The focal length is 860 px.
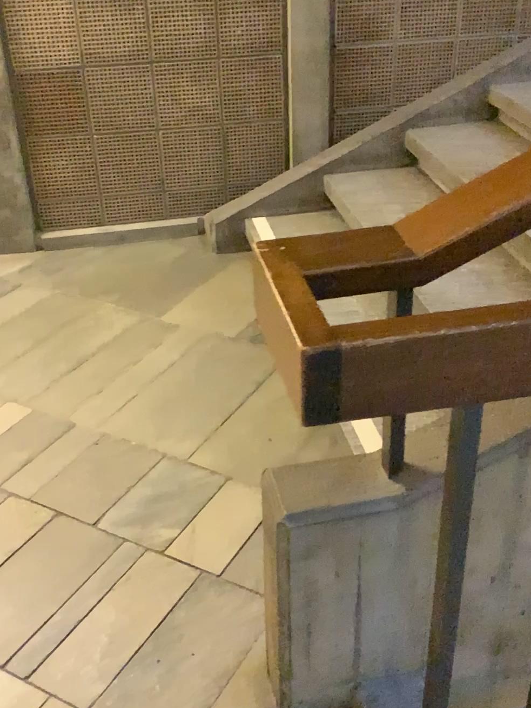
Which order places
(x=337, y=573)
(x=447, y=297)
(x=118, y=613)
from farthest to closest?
(x=447, y=297)
(x=118, y=613)
(x=337, y=573)

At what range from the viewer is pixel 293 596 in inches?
57.4

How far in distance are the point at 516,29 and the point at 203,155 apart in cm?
136

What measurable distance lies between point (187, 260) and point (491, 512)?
2.13 m

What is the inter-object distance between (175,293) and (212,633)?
1.55 metres

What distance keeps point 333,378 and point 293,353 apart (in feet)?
0.19

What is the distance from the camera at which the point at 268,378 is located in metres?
2.58

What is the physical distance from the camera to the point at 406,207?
9.86ft

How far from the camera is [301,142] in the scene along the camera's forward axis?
3437mm

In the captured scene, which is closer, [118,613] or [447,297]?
[118,613]

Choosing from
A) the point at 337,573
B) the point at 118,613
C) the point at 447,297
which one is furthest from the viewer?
the point at 447,297

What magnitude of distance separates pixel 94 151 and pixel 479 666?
7.95 ft

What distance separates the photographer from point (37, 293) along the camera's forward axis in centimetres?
316

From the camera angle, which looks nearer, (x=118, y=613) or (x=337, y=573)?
(x=337, y=573)

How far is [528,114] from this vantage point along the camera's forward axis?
3.11 metres

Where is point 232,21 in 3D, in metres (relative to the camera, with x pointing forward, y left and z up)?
(3.17, 0.12, 1.24)

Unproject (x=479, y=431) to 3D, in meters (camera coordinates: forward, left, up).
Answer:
(1.37, -0.34, -0.12)

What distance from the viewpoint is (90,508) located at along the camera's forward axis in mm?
2150

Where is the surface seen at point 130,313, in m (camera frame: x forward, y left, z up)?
(3.00, 0.47, 0.14)

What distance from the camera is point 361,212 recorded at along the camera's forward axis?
308 centimetres

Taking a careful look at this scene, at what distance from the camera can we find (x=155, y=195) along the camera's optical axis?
3464 mm

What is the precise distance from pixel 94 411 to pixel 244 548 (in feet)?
2.36
